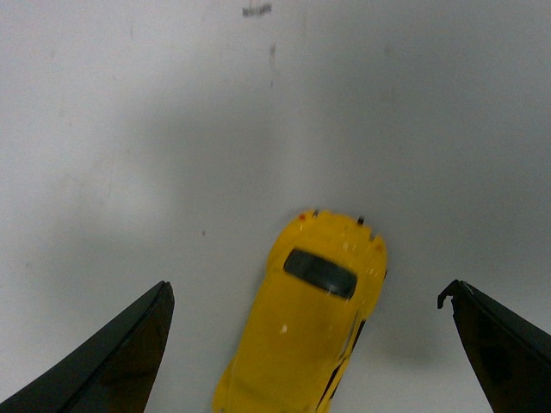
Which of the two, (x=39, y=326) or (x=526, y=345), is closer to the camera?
(x=526, y=345)

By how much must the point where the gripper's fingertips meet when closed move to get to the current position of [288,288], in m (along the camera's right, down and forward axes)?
(-0.004, 0.004, 0.010)

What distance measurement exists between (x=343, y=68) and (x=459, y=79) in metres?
0.043

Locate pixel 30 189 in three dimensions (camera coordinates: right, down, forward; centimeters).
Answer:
(-13.1, -1.2, 18.3)

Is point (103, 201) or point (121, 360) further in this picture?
point (103, 201)

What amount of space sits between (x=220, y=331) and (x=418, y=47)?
0.470 feet

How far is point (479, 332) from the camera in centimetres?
8.6

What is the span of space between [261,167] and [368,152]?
4.5 cm

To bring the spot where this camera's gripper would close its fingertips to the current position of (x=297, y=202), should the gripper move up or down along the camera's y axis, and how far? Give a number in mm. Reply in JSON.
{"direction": "up", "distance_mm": 25}

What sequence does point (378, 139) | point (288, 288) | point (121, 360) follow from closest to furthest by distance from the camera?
point (121, 360)
point (288, 288)
point (378, 139)

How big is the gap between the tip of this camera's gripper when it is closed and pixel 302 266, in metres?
0.012

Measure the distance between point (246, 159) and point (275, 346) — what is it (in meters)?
0.078

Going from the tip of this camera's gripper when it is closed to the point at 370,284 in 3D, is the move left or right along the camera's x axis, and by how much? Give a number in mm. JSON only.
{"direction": "right", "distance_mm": 23}

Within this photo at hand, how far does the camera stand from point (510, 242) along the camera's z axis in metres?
0.122

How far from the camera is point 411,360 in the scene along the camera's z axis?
128 mm

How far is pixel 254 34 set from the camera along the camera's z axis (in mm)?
148

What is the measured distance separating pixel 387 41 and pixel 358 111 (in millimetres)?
29

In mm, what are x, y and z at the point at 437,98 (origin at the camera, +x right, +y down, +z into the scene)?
(61, -43, 128)

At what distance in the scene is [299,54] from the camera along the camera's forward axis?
0.143 m

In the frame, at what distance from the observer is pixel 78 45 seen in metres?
0.175

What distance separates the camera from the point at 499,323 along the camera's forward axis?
0.079 meters

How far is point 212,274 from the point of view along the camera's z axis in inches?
6.14

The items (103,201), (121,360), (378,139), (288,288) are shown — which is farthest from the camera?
(103,201)

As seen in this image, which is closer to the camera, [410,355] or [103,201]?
[410,355]

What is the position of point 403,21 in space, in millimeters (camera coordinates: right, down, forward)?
(49, -73, 132)

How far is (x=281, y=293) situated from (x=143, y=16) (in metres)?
0.147

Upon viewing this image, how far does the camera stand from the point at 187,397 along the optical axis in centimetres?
15.9
